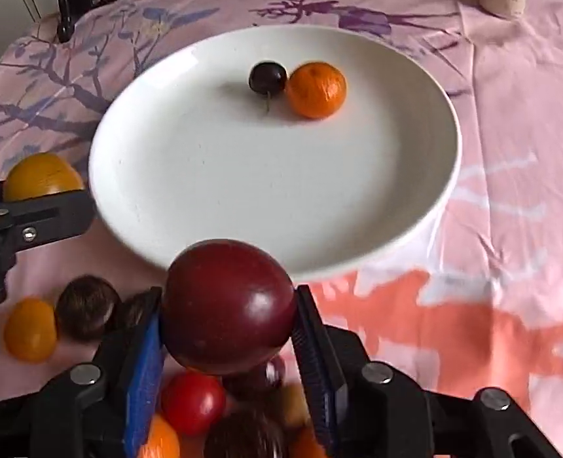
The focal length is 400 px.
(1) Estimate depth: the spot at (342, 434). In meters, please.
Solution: 0.068 meters.
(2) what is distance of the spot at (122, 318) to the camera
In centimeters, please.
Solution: 20.2 centimeters.
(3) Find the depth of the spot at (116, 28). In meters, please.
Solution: 0.459 meters.
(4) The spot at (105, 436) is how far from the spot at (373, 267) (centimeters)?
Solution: 18.8 centimeters.
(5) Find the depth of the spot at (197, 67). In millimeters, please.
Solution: 328 millimeters.
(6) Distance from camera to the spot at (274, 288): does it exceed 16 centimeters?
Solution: No.
